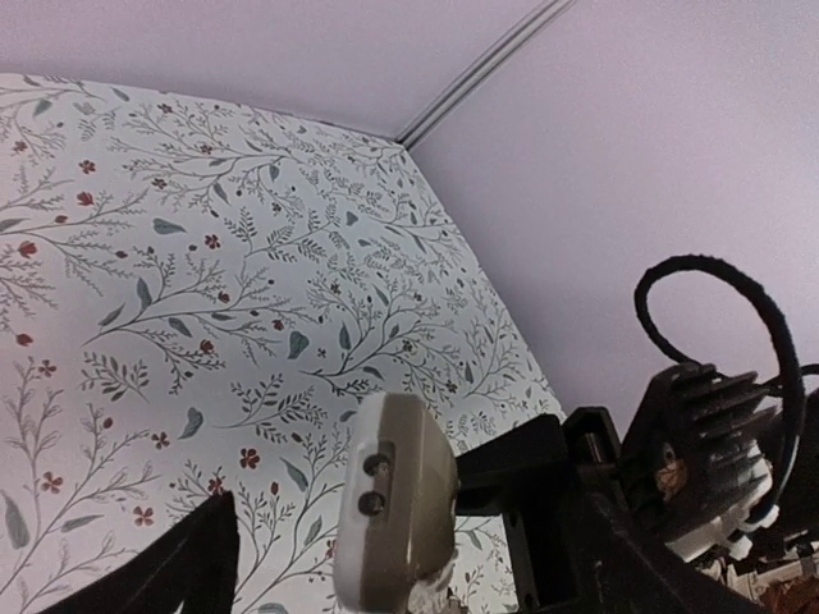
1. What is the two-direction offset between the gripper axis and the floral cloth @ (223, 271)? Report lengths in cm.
left by 16.6, down by 4.7
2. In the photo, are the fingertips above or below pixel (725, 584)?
above
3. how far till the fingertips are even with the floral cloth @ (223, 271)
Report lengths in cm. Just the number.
28.2
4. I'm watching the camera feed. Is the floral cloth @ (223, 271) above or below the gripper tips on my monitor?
above
